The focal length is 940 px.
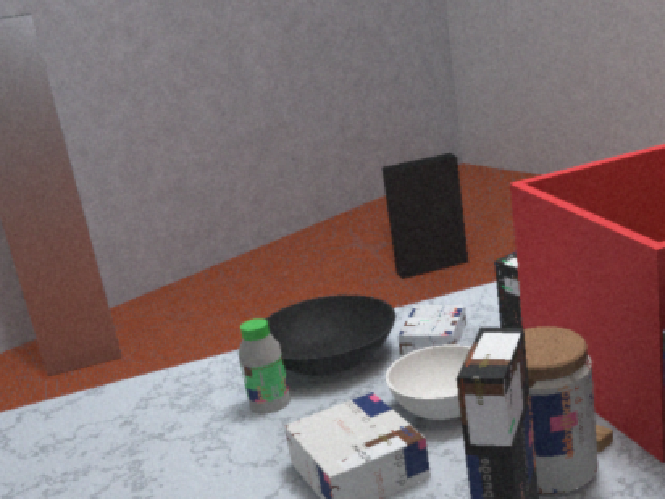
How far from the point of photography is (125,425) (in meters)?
1.117

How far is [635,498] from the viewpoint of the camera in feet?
2.709

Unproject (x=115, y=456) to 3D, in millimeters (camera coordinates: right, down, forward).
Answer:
(-232, 223, 1056)

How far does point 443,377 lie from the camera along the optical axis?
1.067 m

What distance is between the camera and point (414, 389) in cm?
105.5

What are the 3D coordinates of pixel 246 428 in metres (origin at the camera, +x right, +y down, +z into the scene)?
(-0.094, 0.198, 1.063)

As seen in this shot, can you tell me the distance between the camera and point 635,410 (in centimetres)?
88.9

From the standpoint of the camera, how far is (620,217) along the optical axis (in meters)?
1.072

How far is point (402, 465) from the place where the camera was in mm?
894

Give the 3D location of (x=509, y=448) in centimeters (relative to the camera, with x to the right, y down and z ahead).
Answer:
(13.5, 15.2, 71.0)

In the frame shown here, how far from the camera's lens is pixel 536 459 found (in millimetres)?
836

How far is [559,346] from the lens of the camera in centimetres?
83.3
